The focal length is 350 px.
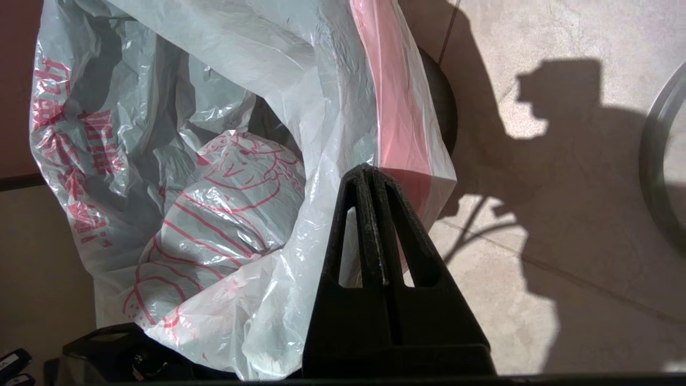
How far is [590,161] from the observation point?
12.20 inches

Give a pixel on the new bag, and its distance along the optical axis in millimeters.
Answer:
[396, 106], 133 millimeters

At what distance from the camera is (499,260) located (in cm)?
36.8

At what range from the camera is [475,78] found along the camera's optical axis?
0.341m

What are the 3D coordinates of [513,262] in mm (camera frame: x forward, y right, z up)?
(361, 175, -71)

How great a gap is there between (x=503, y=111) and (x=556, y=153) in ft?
0.204

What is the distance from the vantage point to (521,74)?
32.1cm

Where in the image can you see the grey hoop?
(651, 160)

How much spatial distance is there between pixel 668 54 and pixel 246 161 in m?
0.337

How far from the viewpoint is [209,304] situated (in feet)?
0.617

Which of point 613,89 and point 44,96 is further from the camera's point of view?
point 613,89

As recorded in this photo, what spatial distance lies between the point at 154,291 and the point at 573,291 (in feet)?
1.212

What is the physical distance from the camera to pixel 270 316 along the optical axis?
0.508ft

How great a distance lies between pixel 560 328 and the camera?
0.351 m

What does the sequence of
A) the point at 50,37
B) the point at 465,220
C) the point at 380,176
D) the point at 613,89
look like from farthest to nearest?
1. the point at 465,220
2. the point at 613,89
3. the point at 50,37
4. the point at 380,176

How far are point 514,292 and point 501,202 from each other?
0.322 feet

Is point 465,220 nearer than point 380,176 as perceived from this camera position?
No

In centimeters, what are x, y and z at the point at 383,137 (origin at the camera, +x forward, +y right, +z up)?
(12.8, 1.4, 2.1)

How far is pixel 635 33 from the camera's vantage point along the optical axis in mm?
275
